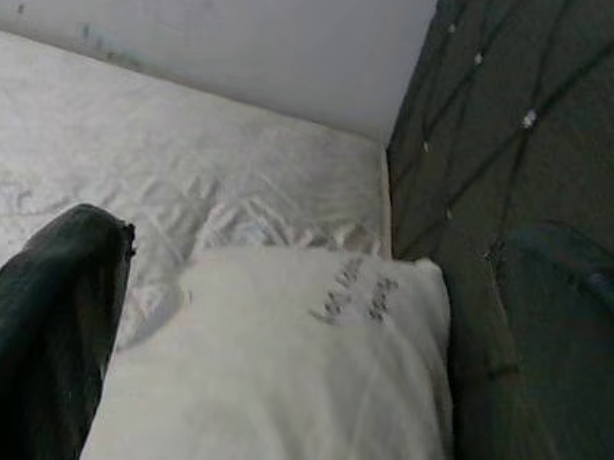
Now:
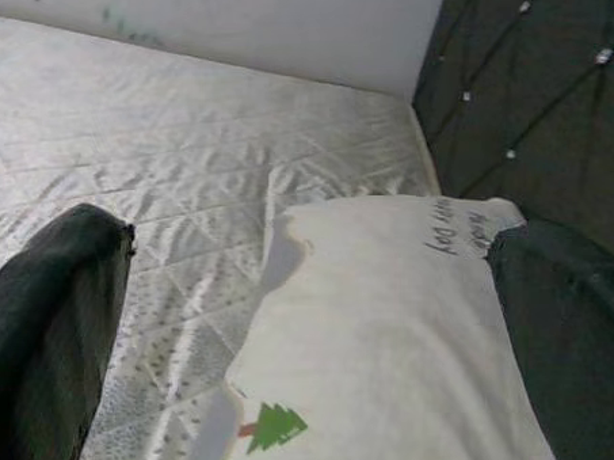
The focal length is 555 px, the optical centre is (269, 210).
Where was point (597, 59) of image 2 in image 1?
[523, 122]
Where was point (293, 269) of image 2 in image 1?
[163, 324]
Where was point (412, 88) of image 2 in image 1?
[389, 132]
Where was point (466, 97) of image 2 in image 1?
[425, 147]
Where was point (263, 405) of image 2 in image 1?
out of view
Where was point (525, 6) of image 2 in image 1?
[478, 59]
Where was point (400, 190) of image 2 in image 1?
[346, 239]
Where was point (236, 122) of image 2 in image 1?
[191, 152]
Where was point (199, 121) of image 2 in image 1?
[152, 147]
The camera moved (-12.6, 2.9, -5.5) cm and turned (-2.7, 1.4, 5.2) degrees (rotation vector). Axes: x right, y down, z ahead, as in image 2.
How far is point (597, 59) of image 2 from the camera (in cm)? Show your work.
In image 1: (523, 122)
Lens distortion: small
Corrected for the turn = (523, 122) rotated by (2.7, -1.4, -5.2) degrees = (499, 74)
Shift in x = 499 - 597 = -98 px
Pixels from centre = 499 - 269 = 230 px
Depth = (focal length × move right - pixels from centre × move ahead) / shift = (555 × (-12.6) - 230 × (-5.5)) / (-98) = (-6993 - (-1265)) / (-98) = -5728 / (-98) = 58.4 cm
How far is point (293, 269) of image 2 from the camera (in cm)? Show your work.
In image 1: (163, 324)
Lens distortion: small
Corrected for the turn = (163, 324) rotated by (2.7, -1.4, -5.2) degrees = (159, 307)
Shift in x = 159 - 293 = -134 px
Pixels from centre = 159 - 269 = -110 px
Depth = (focal length × move right - pixels from centre × move ahead) / shift = (555 × (-12.6) - (-110) × (-5.5)) / (-134) = (-6993 - 605) / (-134) = -7598 / (-134) = 56.7 cm
